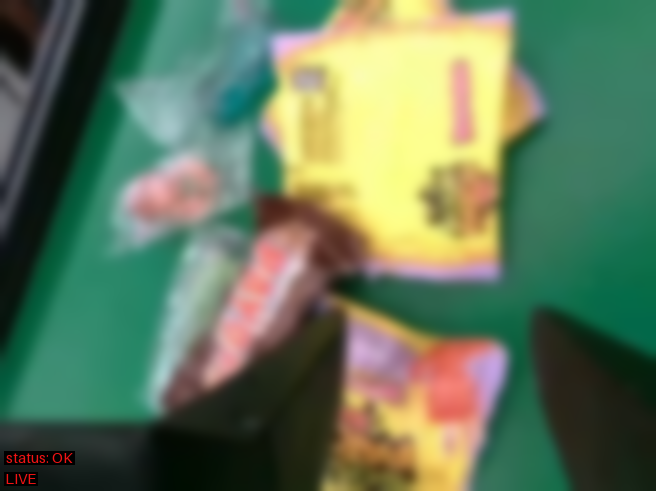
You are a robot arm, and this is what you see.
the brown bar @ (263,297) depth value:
17.2 centimeters
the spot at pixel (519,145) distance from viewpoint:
15.3 centimeters
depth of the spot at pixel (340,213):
16.9 centimeters
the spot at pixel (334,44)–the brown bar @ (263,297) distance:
8.9 centimeters
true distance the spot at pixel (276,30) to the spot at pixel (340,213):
8.0 centimeters
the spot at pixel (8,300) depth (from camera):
26.4 centimeters
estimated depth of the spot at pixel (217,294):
20.0 centimeters
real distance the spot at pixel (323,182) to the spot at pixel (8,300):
19.2 centimeters
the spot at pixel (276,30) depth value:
19.2 centimeters
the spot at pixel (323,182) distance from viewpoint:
17.1 centimeters
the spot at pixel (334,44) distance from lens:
16.6 centimeters
